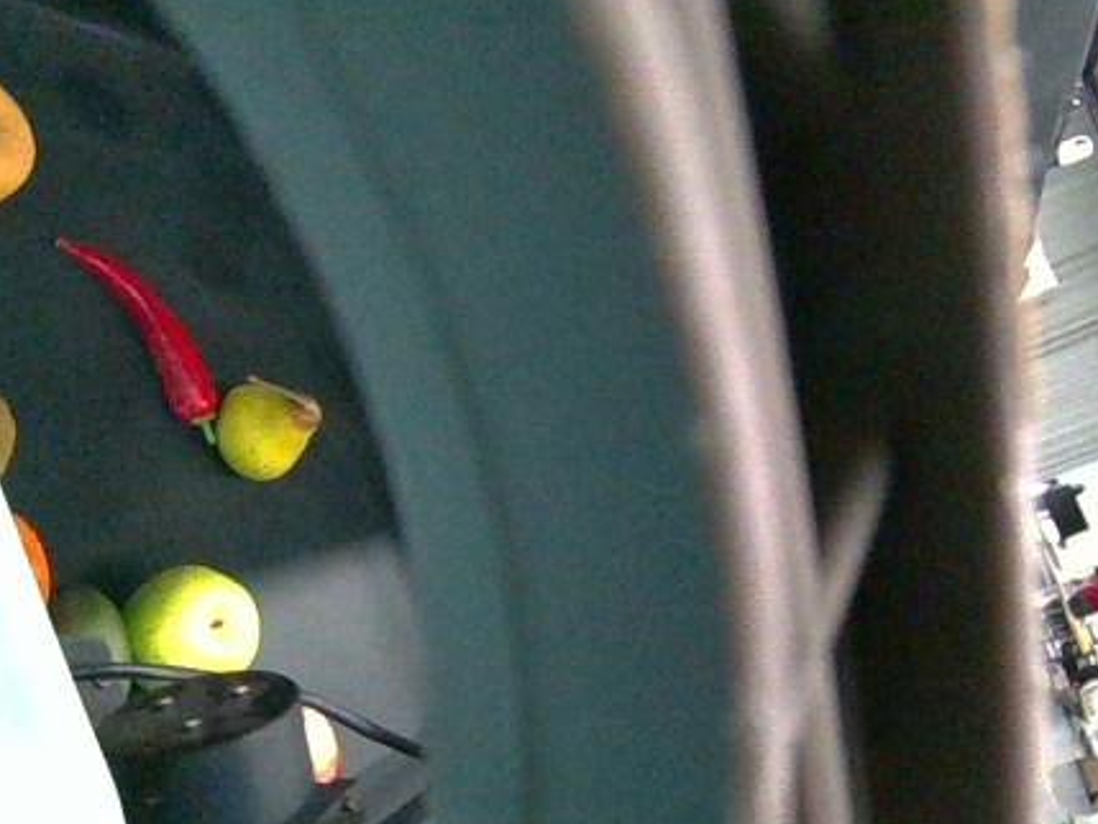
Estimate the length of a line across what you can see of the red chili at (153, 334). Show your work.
True size: about 13.9 cm
Edges: (91, 244), (208, 415)
Size in the image = sqrt((208 - 91)^2 + (415 - 244)^2) = 207 px
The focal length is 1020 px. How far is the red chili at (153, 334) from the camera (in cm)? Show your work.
Depth = focal length * true size / size in the image = 1020 * 13.9 / 207 = 68.5 cm
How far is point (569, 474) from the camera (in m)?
0.061
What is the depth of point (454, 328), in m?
0.061
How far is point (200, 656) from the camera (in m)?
0.604
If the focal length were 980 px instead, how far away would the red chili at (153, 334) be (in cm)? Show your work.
Depth = focal length * true size / size in the image = 980 * 13.9 / 207 = 65.8 cm
